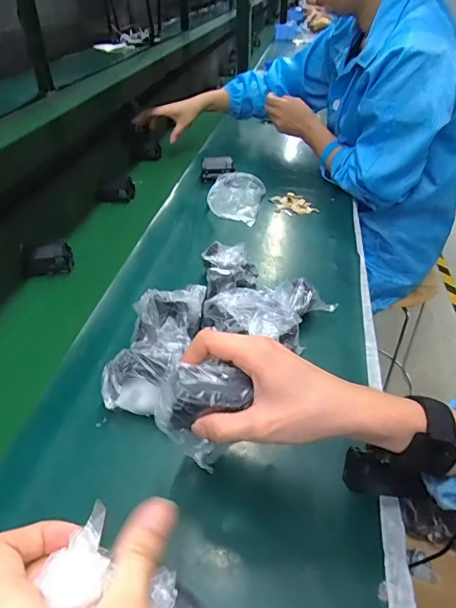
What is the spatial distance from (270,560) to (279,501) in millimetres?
50

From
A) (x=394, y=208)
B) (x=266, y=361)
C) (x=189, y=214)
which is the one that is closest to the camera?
(x=266, y=361)

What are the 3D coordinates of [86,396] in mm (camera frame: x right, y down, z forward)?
(-148, 97, 455)

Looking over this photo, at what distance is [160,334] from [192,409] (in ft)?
0.532

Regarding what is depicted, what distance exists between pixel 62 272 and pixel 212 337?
0.397m

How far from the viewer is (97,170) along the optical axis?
153.2 cm

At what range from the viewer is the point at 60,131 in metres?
1.442

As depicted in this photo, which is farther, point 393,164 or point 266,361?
point 393,164

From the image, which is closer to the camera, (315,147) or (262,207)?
(262,207)

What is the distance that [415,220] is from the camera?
36.37 inches

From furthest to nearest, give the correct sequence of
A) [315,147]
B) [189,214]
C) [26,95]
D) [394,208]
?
[26,95] → [315,147] → [394,208] → [189,214]

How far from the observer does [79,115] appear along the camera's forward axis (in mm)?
1428

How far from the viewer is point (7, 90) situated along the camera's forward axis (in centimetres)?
142.2

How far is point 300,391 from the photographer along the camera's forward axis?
12.30 inches

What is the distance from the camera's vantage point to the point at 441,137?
2.618 feet

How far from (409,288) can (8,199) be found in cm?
131.3

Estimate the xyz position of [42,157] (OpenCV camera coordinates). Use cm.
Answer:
(-62.7, -49.5, 147.4)

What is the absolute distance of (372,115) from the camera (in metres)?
0.761

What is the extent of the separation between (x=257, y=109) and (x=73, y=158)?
743 mm

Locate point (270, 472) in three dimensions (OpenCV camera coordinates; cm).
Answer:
(4.0, 15.6, 40.3)

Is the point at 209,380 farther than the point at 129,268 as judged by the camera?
No

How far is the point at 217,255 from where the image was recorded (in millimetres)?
627

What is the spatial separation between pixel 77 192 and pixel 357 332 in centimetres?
129.3
